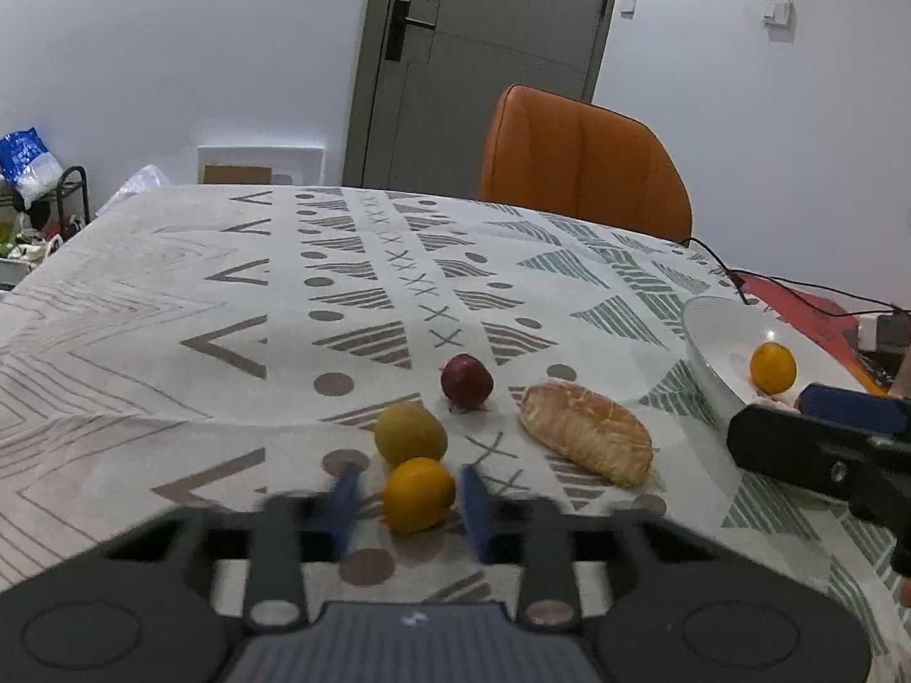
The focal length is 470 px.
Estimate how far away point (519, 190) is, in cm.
67.1
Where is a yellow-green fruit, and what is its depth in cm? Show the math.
Position in the image: (409, 431)
Edges: (374, 439), (443, 427)
Apparent size = √((443 - 374)² + (439 - 427)²) = 70 px
Physical size ≈ 2.6 cm
Distance = focal length · physical size / apparent size = 470 · 2.6 / 70 = 17.5 cm
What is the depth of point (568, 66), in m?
1.419
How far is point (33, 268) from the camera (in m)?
1.093
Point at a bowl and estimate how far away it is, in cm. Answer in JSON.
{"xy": [724, 331], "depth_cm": 29.2}
